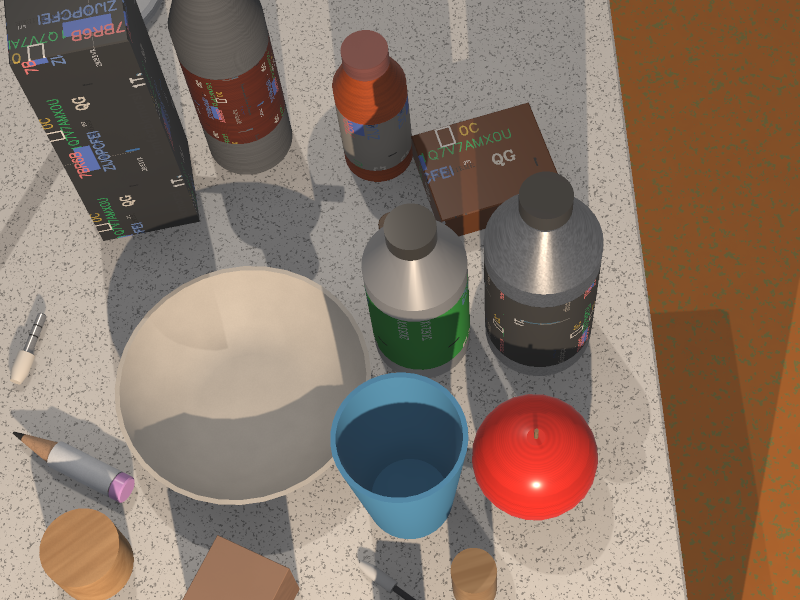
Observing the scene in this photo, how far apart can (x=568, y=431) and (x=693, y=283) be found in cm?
119.4

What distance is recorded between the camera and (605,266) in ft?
3.038

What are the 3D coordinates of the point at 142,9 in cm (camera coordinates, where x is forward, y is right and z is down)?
(102.7, -19.0, -21.5)

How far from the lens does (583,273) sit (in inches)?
30.99

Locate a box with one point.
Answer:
(479, 165)

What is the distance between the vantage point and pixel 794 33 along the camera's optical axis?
2130 millimetres

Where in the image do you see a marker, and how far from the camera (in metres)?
(81,467), 0.868 metres

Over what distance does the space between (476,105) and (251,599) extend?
39.1 cm

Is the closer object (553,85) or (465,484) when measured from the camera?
(465,484)

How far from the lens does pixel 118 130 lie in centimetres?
84.7

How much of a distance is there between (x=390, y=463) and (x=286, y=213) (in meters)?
0.199

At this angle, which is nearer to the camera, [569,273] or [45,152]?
[569,273]

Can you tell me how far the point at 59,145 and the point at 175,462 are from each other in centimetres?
20.8

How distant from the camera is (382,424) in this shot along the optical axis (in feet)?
2.706

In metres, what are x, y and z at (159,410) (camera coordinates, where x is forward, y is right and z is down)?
(0.886, -0.153, 0.071)

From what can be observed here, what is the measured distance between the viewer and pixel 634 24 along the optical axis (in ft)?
7.072

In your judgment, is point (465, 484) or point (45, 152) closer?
point (465, 484)

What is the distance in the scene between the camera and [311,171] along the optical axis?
3.191ft

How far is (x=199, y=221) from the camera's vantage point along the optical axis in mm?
959
